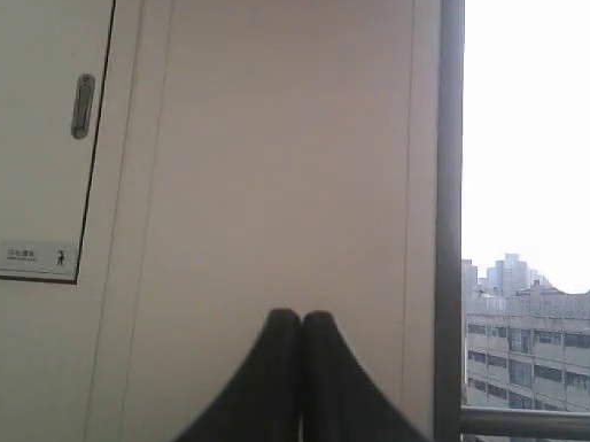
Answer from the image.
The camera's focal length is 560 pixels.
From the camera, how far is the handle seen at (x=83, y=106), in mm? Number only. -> 1107
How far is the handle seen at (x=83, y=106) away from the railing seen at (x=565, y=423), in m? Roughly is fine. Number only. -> 1.17
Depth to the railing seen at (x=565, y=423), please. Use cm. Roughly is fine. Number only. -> 119
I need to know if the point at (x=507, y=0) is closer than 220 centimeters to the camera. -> yes
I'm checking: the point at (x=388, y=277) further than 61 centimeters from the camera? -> yes
